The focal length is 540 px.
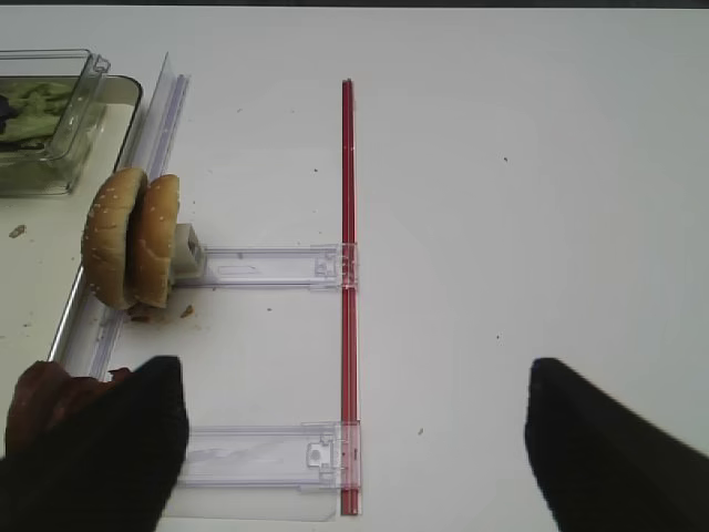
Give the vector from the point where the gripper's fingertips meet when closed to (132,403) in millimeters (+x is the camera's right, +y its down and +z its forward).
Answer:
(-39, -6, -25)

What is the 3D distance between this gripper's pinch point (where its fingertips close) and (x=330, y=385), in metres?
0.240

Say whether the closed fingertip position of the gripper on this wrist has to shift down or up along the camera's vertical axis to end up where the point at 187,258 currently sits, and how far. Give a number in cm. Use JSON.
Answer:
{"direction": "up", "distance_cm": 2.6}

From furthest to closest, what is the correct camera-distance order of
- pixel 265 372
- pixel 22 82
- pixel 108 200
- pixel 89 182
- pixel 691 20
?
pixel 691 20, pixel 22 82, pixel 89 182, pixel 265 372, pixel 108 200

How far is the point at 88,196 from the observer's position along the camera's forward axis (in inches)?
17.54

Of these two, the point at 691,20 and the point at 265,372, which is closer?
the point at 265,372

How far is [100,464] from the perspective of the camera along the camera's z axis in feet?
0.275

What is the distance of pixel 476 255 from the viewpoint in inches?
16.46

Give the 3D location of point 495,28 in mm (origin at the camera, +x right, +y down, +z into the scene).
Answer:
(153, -245, 603)

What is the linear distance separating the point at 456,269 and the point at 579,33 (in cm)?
35.7

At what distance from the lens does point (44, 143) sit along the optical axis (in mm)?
459

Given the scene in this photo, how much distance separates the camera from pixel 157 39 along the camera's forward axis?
1.904ft

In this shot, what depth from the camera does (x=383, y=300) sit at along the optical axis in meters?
0.392

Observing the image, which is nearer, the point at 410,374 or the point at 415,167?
the point at 410,374

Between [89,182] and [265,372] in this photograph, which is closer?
[265,372]

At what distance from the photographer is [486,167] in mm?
475

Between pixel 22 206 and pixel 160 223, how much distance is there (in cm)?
18.7

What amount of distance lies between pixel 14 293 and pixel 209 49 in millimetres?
316

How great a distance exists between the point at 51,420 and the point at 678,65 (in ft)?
2.069

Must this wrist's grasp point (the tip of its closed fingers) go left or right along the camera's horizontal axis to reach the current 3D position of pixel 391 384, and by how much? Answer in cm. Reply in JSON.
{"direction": "right", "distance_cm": 2.2}

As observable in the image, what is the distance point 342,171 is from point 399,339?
0.167m

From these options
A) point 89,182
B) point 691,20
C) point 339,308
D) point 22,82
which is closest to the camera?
point 339,308

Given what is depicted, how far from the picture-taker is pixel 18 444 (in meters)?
0.258

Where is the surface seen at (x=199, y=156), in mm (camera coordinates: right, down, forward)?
(-138, -81, 477)

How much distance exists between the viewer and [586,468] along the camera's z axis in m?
0.092

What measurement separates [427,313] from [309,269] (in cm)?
9.3

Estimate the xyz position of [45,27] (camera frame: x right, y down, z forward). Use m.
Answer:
(-0.338, -0.241, 0.590)
